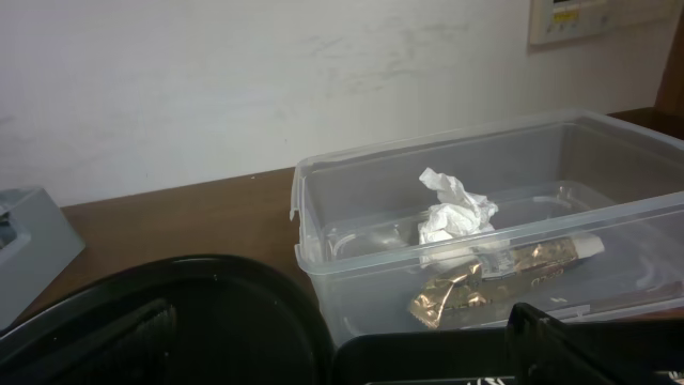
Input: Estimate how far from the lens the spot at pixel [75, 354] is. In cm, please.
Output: The depth is 6 centimeters.
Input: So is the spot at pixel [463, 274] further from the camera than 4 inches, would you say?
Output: yes
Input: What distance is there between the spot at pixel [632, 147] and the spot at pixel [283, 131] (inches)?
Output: Estimated: 18 inches.
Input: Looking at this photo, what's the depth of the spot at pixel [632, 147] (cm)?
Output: It's about 31 centimeters away.
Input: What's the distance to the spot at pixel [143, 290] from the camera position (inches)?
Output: Approximately 15 inches.
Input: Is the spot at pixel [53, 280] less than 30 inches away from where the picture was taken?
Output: yes
